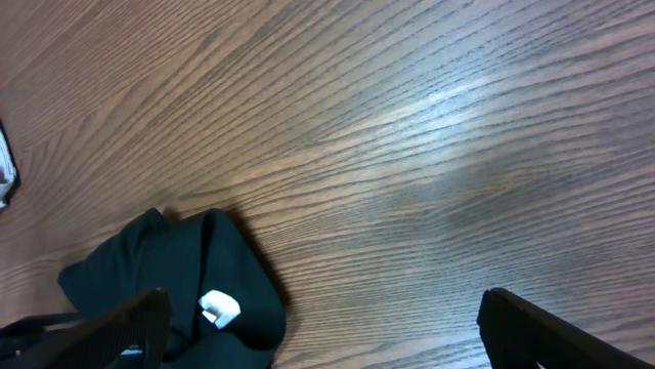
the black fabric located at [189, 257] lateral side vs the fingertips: Left.
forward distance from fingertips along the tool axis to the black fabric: 15.1cm.
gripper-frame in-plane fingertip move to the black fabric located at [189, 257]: Left: 11.3cm and down: 9.9cm.
